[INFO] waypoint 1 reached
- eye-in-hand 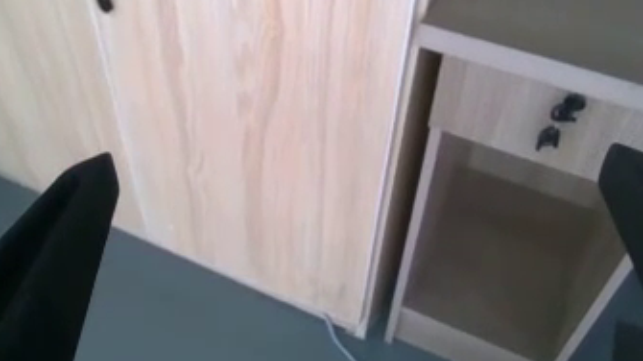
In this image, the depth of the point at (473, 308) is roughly 107.8 cm.
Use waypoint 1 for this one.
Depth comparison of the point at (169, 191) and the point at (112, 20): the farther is the point at (169, 191).
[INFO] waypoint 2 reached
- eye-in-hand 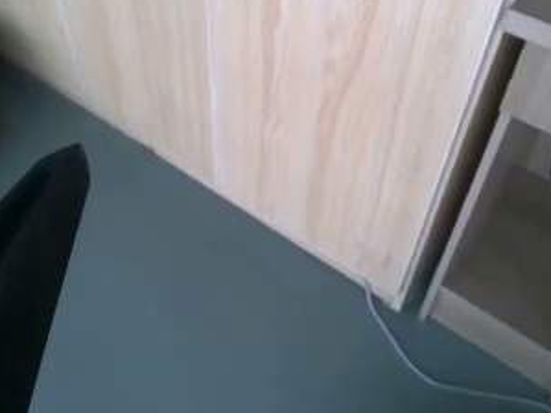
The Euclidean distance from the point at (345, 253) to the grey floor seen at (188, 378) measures 36.4 cm.
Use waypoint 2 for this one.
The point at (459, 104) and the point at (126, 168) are 81.5 cm apart.
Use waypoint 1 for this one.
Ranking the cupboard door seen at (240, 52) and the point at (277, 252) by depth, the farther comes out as the point at (277, 252).
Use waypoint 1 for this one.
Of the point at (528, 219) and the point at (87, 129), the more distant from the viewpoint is the point at (528, 219).
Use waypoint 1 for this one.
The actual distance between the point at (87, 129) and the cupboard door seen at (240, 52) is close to 38.4 cm.
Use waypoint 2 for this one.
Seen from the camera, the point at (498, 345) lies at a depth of 110.5 cm.
